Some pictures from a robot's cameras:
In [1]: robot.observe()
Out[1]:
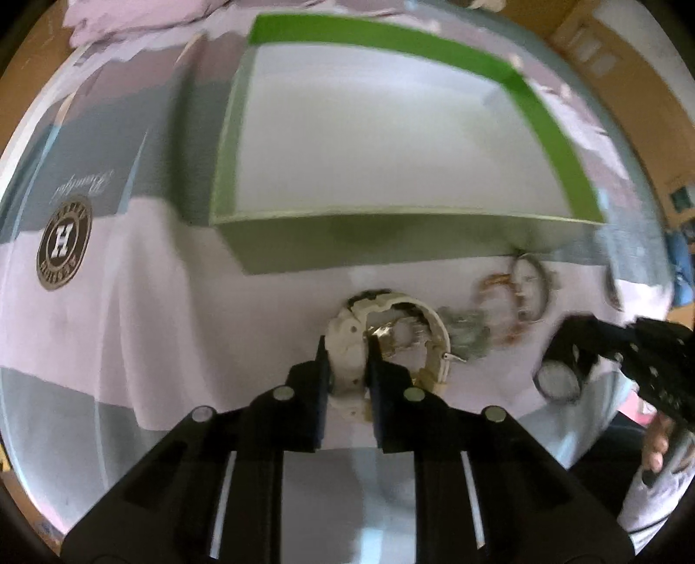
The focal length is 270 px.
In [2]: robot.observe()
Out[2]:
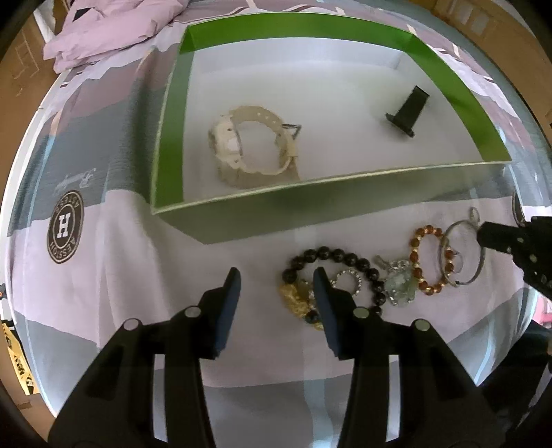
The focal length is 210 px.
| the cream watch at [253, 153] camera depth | 16 cm |
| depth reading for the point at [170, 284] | 13 cm |
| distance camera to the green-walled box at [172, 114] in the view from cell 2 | 10 cm |
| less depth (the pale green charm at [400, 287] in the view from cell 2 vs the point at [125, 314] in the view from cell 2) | The point at [125, 314] in the view from cell 2 |
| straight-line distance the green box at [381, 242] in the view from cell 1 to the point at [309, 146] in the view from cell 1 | 11 cm |
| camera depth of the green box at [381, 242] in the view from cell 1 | 12 cm |
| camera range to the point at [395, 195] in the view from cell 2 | 12 cm |
